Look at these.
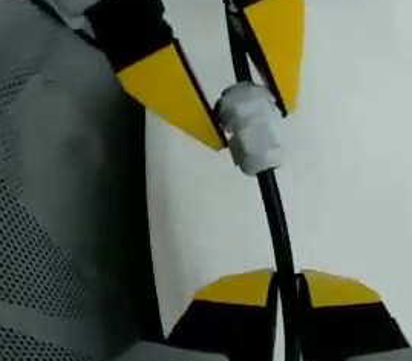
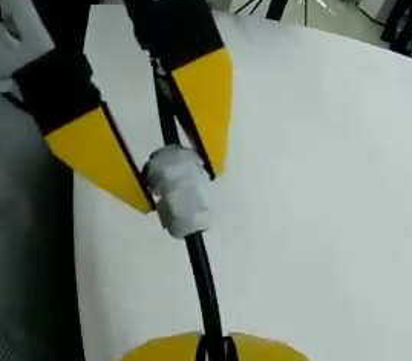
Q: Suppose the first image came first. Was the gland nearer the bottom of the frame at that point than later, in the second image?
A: no
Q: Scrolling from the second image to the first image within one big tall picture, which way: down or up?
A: down
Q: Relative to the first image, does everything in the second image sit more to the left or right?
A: left
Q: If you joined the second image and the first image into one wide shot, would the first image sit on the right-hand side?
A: no
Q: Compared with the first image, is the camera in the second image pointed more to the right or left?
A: right
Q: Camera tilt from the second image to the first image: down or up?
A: down
